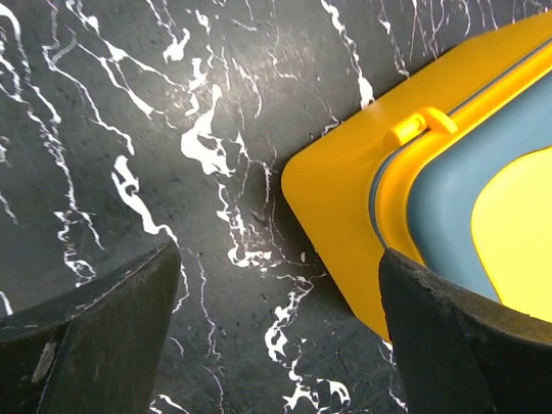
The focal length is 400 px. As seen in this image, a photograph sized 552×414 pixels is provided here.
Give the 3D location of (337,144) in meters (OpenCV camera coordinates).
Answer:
(0.035, -0.035, 0.227)

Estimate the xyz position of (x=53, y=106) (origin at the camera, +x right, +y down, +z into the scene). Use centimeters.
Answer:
(-12.7, -5.7, 22.9)

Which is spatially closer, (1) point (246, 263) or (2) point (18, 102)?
(2) point (18, 102)

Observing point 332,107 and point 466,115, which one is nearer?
point 466,115

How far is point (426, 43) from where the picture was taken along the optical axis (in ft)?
1.003

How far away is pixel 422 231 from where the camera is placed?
142mm

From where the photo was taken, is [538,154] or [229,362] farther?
[229,362]

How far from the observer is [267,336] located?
0.961ft

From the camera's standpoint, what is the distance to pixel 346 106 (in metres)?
0.290

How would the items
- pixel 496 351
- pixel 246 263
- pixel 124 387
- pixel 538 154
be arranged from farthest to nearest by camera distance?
pixel 246 263, pixel 538 154, pixel 124 387, pixel 496 351

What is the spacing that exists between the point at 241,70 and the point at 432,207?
17.0cm

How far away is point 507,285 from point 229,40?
209 millimetres

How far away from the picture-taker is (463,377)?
0.259 ft

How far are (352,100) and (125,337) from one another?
238 mm

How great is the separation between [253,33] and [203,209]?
0.392 feet

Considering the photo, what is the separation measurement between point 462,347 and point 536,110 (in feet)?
0.367

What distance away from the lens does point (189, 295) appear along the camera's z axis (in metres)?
0.270

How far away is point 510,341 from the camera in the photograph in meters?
0.064

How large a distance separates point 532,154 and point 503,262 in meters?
0.042

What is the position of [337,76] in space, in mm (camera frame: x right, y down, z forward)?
(44, -93, 285)

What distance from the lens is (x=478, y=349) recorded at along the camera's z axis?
0.238 ft

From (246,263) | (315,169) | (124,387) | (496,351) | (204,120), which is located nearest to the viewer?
(496,351)

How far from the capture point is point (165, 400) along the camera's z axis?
0.273 m
